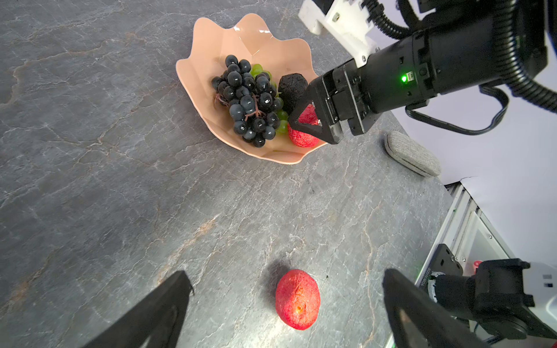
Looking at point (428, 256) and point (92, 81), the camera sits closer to point (92, 81).
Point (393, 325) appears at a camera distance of 8.5 centimeters.
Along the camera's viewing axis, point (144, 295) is 21.4 centimeters out.
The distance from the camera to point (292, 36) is 46.3 centimeters.
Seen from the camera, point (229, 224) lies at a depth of 27.1 centimeters.
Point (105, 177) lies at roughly 23.4 centimeters from the camera.
